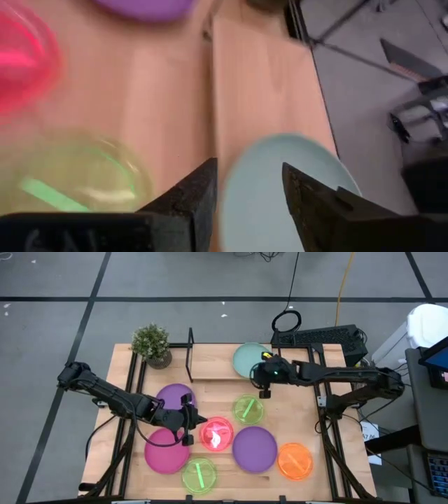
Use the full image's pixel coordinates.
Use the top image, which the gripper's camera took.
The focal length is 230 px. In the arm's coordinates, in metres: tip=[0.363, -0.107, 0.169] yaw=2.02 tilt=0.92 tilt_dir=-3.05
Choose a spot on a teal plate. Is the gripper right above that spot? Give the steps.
Teal plate: at (294, 151)
Where the gripper would land: (168, 211)
Offset right in the picture ~ 0.131 m
Offset up in the picture ~ 0.068 m
Picture right, in the arm's axes = (cos(yaw), sin(yaw)) = (cos(2.02), sin(2.02)) = (-0.434, 0.901)
Picture up, in the arm's axes = (-sin(yaw), cos(yaw)) = (-0.901, -0.434)
Move = offset right * picture right + offset up * picture up = 0.131 * (-0.434, 0.901) + 0.068 * (-0.901, -0.434) = (-0.118, 0.089) m
Target = tip + move = (0.363, -0.107) + (-0.118, 0.089) = (0.245, -0.018) m
Distance to move = sqrt((-0.118)**2 + 0.089**2) = 0.148 m
Lined up (within 0.02 m)? 0.148 >= 0.02, so no
